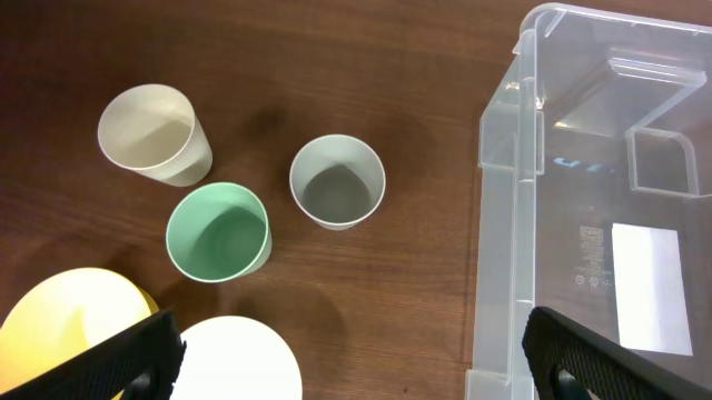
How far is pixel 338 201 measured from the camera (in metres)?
0.370

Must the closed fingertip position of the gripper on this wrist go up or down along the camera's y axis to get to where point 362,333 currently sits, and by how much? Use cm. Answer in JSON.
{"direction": "down", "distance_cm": 9.3}

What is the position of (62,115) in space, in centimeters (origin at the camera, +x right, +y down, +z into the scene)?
(-31.5, -9.2, 38.3)

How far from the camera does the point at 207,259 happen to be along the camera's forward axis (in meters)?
0.327

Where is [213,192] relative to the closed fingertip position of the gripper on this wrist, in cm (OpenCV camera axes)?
(-11.6, -4.0, 19.9)

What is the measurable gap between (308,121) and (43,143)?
0.276 m

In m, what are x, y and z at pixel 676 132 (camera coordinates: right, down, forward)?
(0.362, -0.077, 0.404)

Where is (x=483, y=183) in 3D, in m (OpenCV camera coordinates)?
(0.130, -0.018, 0.370)

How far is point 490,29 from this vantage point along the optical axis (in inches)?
17.36

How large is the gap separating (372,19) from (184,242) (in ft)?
1.087

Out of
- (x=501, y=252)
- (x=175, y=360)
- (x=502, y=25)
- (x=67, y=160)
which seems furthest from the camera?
(x=502, y=25)

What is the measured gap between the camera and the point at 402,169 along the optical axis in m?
0.387

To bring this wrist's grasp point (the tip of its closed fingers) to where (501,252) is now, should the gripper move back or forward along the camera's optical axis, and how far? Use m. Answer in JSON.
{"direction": "forward", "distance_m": 0.187}

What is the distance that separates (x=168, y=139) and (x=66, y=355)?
0.216 m

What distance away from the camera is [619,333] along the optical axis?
353mm

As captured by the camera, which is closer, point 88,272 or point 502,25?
point 88,272

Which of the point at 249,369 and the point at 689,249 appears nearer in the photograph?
the point at 249,369

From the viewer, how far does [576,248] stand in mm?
373

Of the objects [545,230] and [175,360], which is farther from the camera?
[545,230]

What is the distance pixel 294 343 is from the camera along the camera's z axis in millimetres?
337

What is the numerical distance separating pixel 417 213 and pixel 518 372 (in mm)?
188

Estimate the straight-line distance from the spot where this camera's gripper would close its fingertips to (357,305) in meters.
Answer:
0.263

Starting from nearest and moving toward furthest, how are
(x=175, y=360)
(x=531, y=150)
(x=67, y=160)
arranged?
(x=175, y=360) → (x=531, y=150) → (x=67, y=160)

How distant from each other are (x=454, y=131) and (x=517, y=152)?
150mm

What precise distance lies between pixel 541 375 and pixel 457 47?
41.9 cm

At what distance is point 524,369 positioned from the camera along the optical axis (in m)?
0.214

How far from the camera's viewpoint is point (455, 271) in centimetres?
36.3
